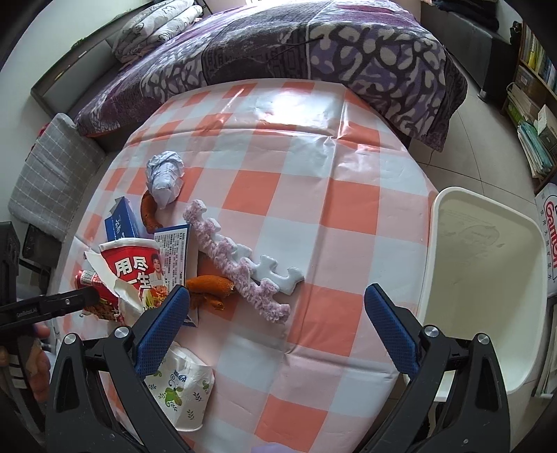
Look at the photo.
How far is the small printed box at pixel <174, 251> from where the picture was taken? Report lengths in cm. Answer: 20.0
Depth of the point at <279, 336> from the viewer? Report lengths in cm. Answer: 17.0
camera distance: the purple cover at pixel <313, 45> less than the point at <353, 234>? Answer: No
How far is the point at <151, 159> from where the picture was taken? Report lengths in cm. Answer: 24.8
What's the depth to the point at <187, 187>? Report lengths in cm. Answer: 26.9
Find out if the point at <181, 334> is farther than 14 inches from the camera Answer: No
